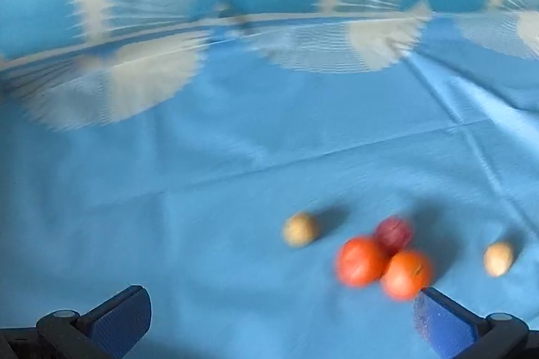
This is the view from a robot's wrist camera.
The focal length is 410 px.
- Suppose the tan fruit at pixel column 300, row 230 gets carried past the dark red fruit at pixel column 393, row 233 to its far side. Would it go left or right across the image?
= right
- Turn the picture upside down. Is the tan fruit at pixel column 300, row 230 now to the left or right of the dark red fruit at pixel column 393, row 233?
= right
